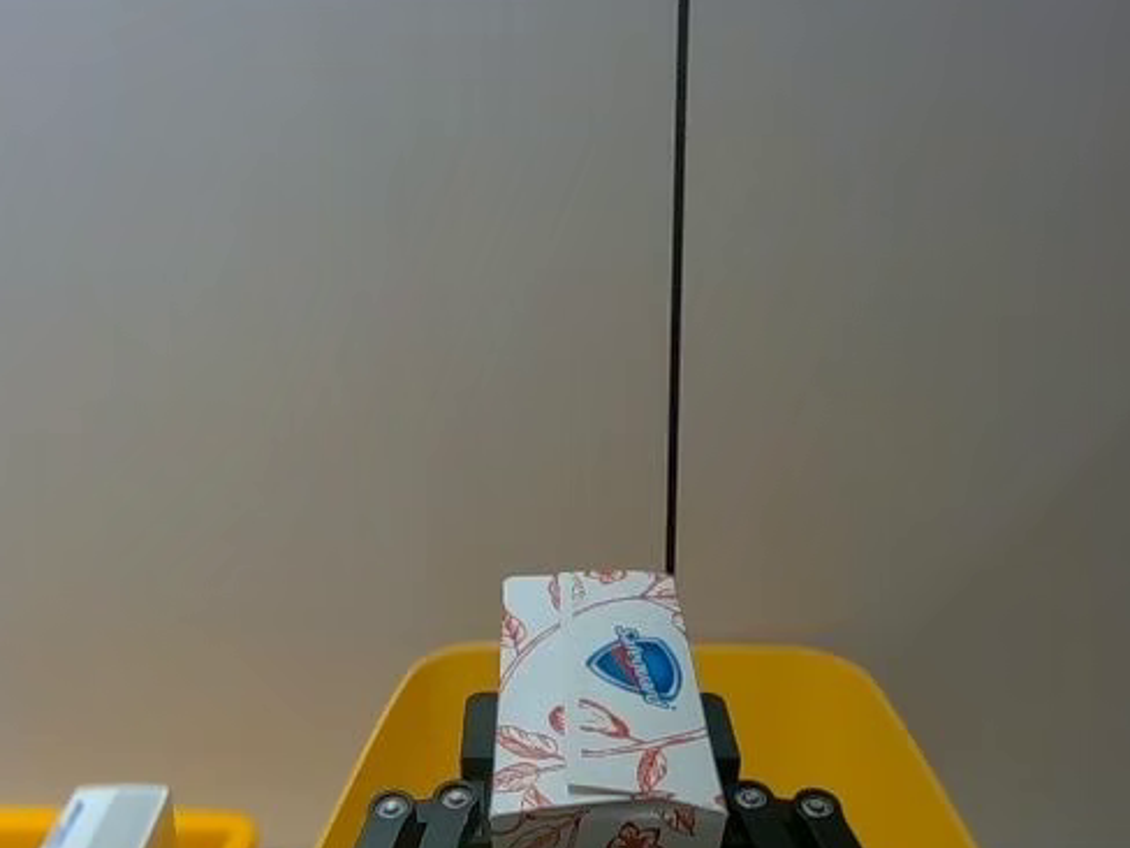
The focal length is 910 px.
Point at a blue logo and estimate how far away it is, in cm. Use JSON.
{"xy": [642, 666], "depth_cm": 15.7}
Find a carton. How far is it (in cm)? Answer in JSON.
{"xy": [607, 793], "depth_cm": 14.0}
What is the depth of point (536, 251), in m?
0.367
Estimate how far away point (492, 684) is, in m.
0.427
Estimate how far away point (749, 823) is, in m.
0.145
